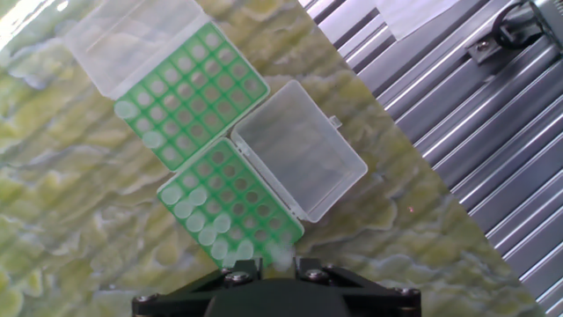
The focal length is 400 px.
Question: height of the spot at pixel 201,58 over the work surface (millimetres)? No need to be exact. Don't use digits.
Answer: One hundred thirty-seven millimetres

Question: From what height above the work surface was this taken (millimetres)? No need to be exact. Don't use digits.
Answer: Five hundred fifteen millimetres

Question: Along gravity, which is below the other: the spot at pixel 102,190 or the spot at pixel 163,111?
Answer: The spot at pixel 102,190

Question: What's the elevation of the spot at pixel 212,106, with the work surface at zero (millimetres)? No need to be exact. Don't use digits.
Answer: One hundred thirty-six millimetres

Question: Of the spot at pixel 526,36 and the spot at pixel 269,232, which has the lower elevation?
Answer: The spot at pixel 526,36

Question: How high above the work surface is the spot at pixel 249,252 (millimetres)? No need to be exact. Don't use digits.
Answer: One hundred thirty-seven millimetres

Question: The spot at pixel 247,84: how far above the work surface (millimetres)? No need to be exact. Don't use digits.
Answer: One hundred thirty-six millimetres

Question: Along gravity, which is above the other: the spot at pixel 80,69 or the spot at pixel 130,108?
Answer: The spot at pixel 130,108

